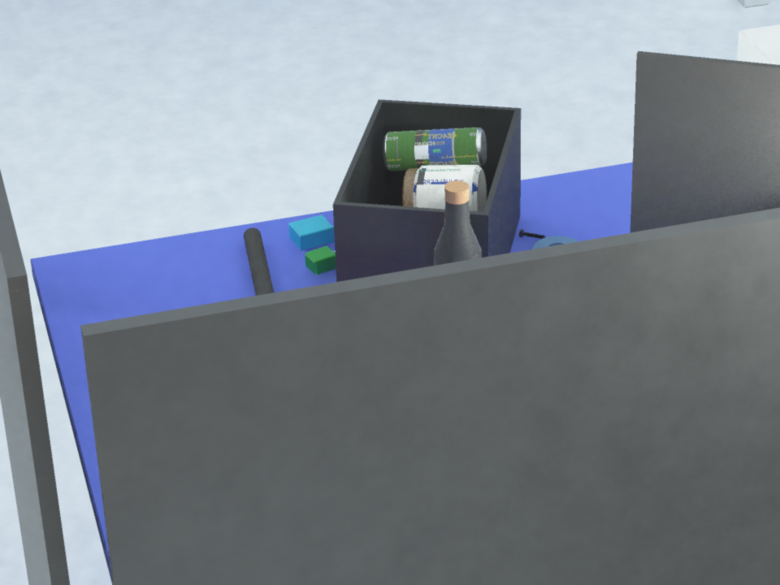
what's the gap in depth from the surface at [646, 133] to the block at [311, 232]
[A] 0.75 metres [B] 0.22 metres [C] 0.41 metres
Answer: [C] 0.41 metres
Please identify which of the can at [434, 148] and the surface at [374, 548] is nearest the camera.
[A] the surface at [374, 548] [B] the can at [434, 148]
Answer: [A] the surface at [374, 548]
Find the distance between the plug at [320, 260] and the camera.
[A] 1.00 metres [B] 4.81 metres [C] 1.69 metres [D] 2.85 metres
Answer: [D] 2.85 metres
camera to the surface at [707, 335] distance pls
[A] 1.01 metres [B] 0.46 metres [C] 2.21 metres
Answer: [C] 2.21 metres
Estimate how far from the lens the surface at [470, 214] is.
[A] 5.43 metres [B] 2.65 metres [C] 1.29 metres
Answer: [B] 2.65 metres
